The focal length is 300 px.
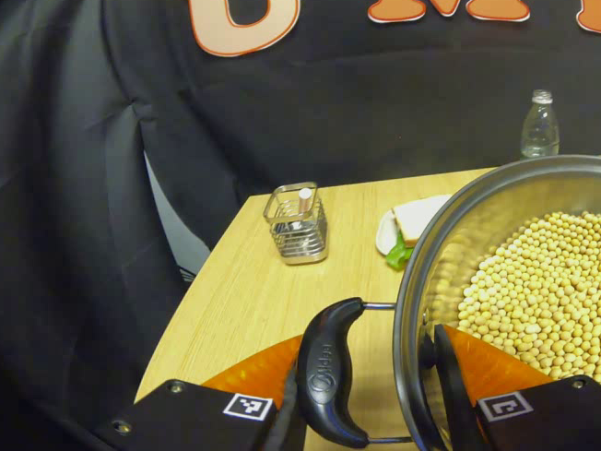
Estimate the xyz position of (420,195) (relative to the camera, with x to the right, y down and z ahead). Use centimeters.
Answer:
(23.0, -6.4, 52.9)

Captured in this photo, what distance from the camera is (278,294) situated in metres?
0.422

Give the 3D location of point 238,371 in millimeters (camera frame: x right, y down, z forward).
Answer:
(-28, 65, 102)

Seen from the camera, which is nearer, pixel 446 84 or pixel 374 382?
pixel 374 382

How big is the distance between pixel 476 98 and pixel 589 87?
0.320 metres

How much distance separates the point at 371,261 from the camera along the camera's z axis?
0.432 meters

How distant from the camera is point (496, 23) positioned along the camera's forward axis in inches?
14.83

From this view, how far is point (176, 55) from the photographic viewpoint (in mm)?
605

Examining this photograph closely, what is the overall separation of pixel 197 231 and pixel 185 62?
0.531 metres

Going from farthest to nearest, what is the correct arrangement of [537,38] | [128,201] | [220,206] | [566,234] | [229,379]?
[220,206]
[128,201]
[537,38]
[566,234]
[229,379]

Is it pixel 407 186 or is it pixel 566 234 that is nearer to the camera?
pixel 566 234

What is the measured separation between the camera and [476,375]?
8.0 centimetres

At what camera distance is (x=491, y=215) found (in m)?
0.159

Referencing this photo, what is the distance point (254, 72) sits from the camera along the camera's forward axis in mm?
606

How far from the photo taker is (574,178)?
0.442 ft

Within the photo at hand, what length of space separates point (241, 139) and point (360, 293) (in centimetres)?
56.6

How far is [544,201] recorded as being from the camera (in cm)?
15.6

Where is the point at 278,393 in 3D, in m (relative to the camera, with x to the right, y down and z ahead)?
(-0.012, 0.067, 0.089)

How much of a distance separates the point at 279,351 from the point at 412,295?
0.065 meters

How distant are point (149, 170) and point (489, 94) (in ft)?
2.883

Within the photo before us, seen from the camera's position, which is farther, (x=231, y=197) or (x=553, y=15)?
(x=231, y=197)

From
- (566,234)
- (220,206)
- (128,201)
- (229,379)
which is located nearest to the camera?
(229,379)

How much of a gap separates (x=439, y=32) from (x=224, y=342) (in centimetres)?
73.9
